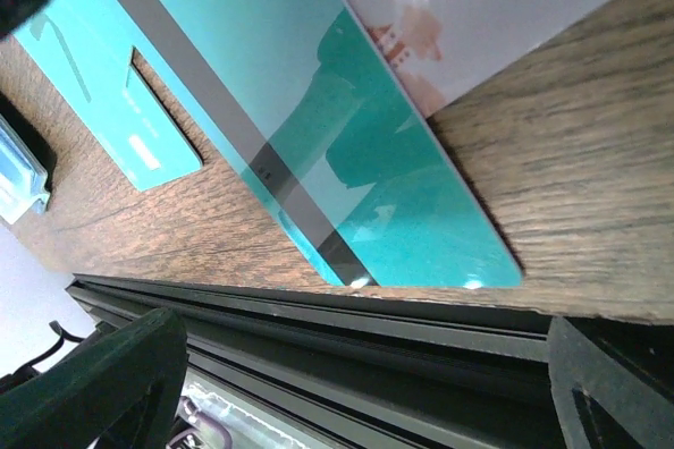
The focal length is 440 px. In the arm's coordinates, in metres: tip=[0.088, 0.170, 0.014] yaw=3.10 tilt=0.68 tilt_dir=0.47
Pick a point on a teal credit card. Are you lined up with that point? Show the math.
Teal credit card: pixel (82, 51)
Where the gripper would land if lowered vertically: (386, 312)
Error right in the image ≈ -0.089 m
Error up in the image ≈ 0.039 m
Image right, in the arm's axes = (cos(yaw), sin(yaw)) = (cos(3.10), sin(3.10)) = (-0.999, 0.042)
Image up, in the arm's axes = (-sin(yaw), cos(yaw)) = (-0.042, -0.999)
Move = error right · image right + error up · image up = -0.089 · (-0.999, 0.042) + 0.039 · (-0.042, -0.999) = (0.087, -0.043) m
Target = tip + move = (0.088, 0.170) + (0.087, -0.043) = (0.175, 0.127) m
Distance to move = √(0.087² + (-0.043)²) = 0.097 m
Lined up (within 0.02 m)? 0.097 ≥ 0.02, so no
